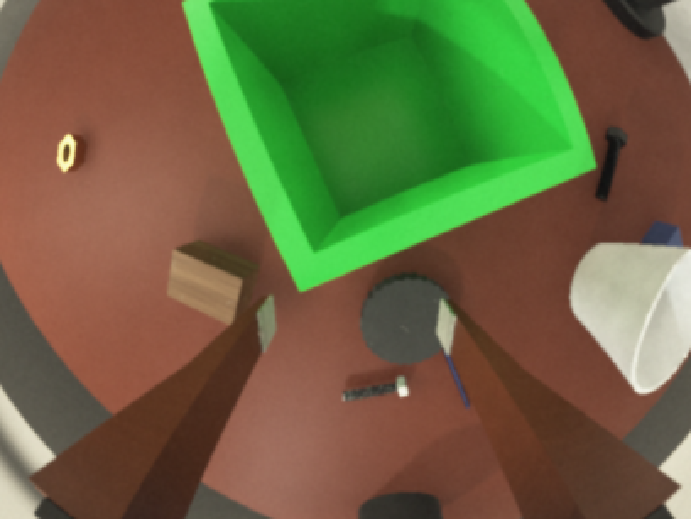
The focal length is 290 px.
Current distance from fingertips to the driver bit near 457,379? A rough figure will do. 10 cm.
left or right to line up w/ the cap near 402,318? Looks like right.
Lateral offset direction of the bolt near 377,389 relative to the TCP: left or right? It's right for the bolt near 377,389.
